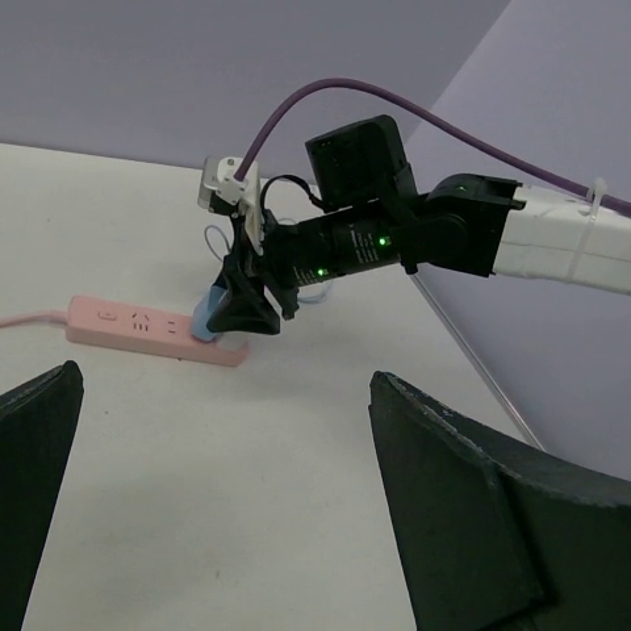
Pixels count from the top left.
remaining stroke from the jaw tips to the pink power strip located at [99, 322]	9.9 in.
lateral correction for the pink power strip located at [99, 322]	Left.
